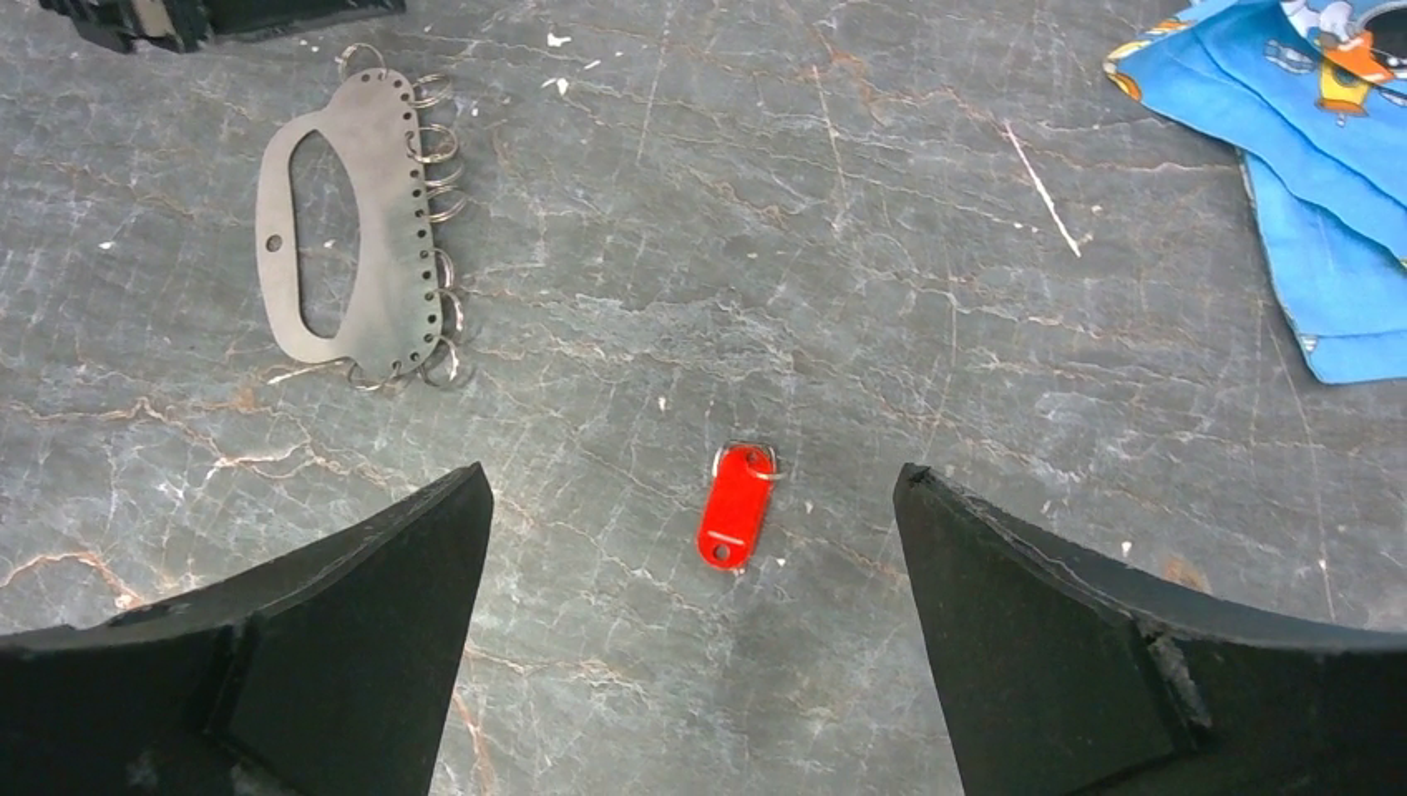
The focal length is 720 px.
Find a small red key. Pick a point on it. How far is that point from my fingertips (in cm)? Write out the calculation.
Where the fingertips would meet: at (692, 481), depth ≈ 15.0 cm
Small red key: at (745, 463), depth ≈ 28.4 cm
Forward = object depth - fingertip depth = 28.4 - 15.0 = 13.4 cm
Right of the fingertips ≈ 2.0 cm
Down from the fingertips ≈ 0.8 cm
Distance = sqrt(forward^2 + right^2 + down^2) = sqrt(13.4^2 + 2.0^2 + 0.8^2) = 13.6 cm
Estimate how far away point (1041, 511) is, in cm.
28.0
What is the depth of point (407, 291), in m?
0.313
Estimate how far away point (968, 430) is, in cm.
28.8
